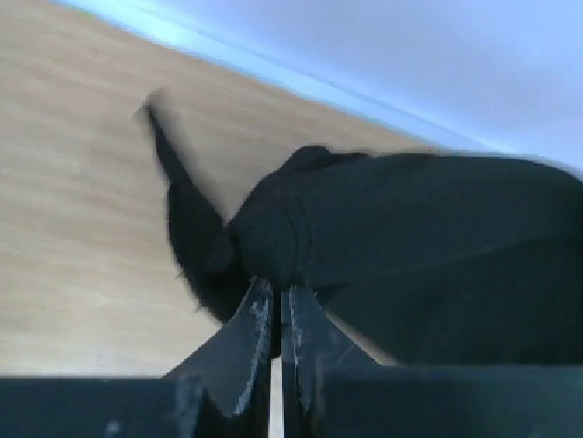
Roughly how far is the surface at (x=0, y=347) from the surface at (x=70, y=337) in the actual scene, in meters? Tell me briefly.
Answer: It's about 0.049 metres.
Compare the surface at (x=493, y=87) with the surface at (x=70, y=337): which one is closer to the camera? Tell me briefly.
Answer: The surface at (x=70, y=337) is nearer the lens.
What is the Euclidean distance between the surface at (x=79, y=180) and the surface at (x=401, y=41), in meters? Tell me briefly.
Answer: That's roughly 0.311 metres.
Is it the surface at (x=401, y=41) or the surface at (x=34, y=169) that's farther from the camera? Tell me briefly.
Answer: The surface at (x=401, y=41) is farther.
